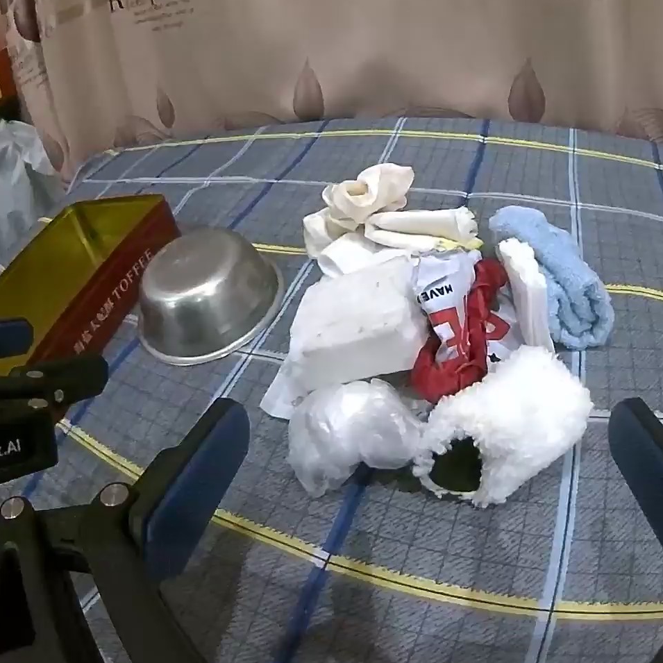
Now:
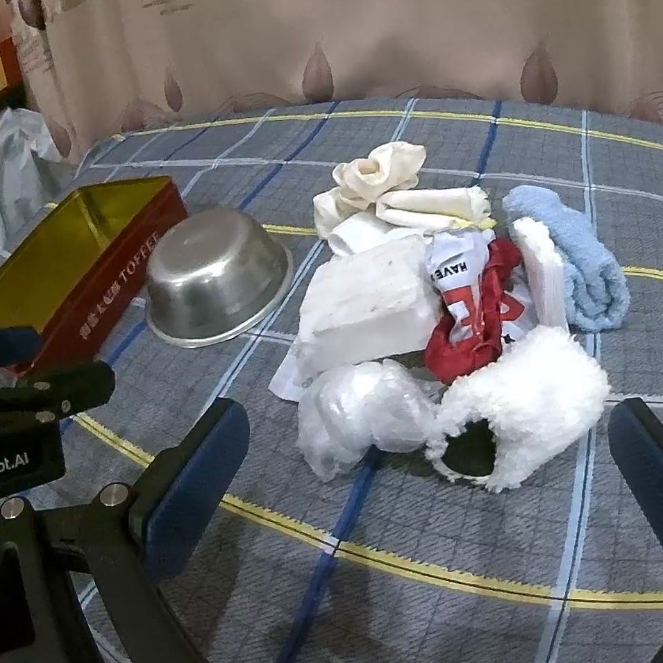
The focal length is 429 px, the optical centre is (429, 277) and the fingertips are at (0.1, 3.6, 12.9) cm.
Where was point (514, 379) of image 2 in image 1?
[498, 399]
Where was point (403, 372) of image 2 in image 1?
[390, 391]
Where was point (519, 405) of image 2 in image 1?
[503, 424]
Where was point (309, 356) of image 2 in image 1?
[298, 375]
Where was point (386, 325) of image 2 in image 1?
[373, 346]
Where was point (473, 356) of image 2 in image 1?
[458, 376]
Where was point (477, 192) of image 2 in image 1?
[464, 213]
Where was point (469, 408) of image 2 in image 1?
[454, 427]
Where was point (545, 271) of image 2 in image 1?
[529, 292]
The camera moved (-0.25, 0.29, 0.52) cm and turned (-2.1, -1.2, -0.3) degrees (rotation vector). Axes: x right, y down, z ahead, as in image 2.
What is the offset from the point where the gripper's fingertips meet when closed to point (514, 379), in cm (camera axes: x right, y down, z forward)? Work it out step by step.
Same point in image 1: (498, 399)
Lens distortion: small
Without the rotation = (498, 399) rotated by (2.1, 1.2, 0.3) degrees = (506, 383)
Parallax in x = 506 - 514 = -8 px, too small to triangulate
Estimated depth ~ 16.3 cm
Right of the camera = (x - centre x) * depth / focal length = (514 - 429) * 16.3 / 429 = 3.2 cm
Down from the camera = (y - centre y) * depth / focal length = (379 - 277) * 16.3 / 429 = 3.9 cm
Offset = (right, down, depth) - fingertips = (3.2, 3.9, 16.3) - (0.1, 3.6, 12.9) = (3.1, 0.3, 3.4) cm
If I closed now, would that point be between the fingertips? no
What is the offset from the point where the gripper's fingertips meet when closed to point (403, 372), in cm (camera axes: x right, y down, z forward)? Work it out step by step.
Same point in image 1: (390, 391)
Lens distortion: small
Without the rotation = (390, 391) rotated by (2.1, 1.2, 0.3) degrees = (399, 374)
Parallax in x = 399 - 403 = -4 px, too small to triangulate
Estimated depth ~ 18.8 cm
Right of the camera = (x - centre x) * depth / focal length = (403 - 429) * 18.8 / 429 = -1.1 cm
Down from the camera = (y - centre y) * depth / focal length = (372 - 277) * 18.8 / 429 = 4.2 cm
Offset = (right, down, depth) - fingertips = (-1.1, 4.2, 18.8) - (0.1, 3.6, 12.9) = (-1.2, 0.6, 5.9) cm
If I closed now, would that point be between the fingertips? no
